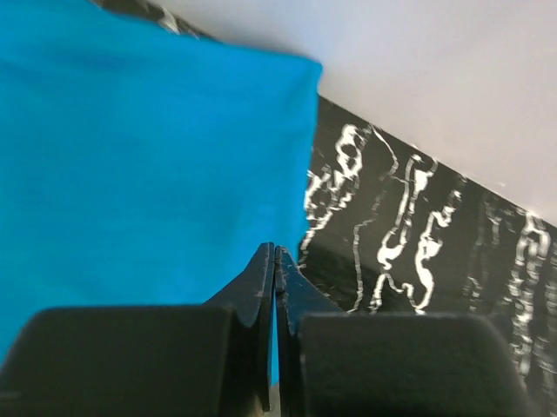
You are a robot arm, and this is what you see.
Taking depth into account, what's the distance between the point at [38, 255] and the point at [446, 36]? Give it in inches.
10.2 inches
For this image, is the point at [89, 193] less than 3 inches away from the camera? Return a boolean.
false
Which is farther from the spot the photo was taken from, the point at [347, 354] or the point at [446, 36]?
the point at [446, 36]
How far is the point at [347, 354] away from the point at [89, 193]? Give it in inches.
8.2 inches
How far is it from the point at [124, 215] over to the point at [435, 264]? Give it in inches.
10.1 inches
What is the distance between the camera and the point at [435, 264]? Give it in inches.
11.9 inches
